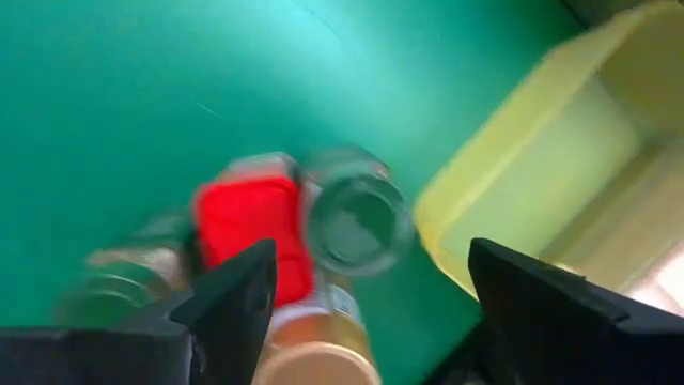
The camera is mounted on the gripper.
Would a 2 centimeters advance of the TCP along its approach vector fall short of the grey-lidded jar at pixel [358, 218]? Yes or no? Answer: Yes.
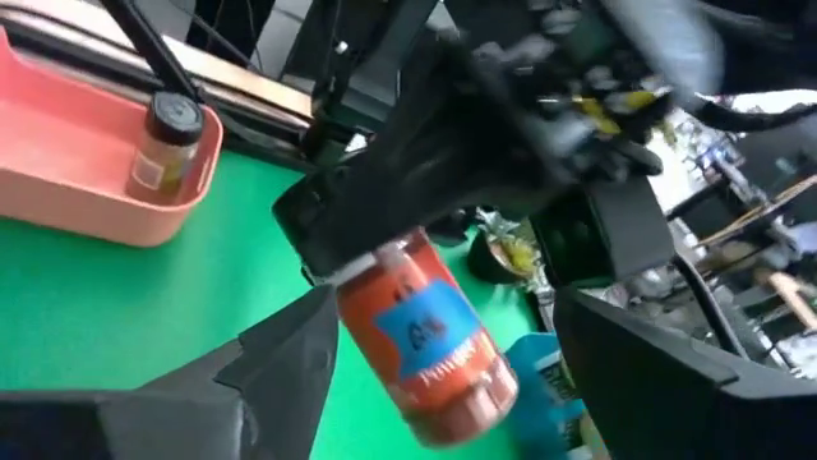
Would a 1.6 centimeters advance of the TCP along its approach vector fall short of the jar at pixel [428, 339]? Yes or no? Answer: Yes.
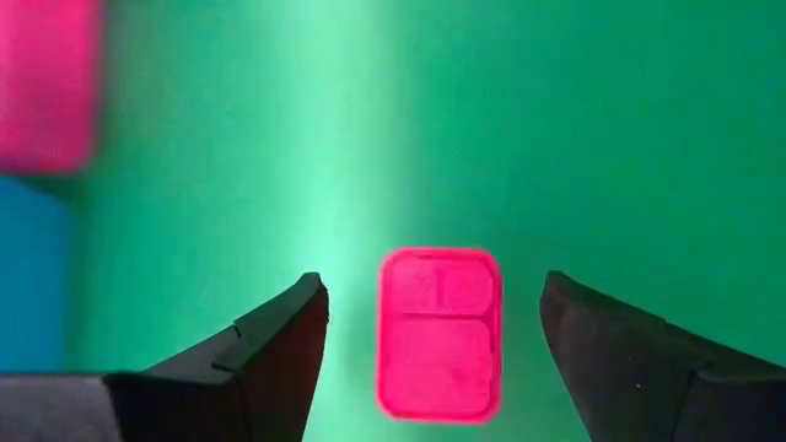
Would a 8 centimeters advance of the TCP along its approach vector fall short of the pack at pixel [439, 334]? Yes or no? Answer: No.
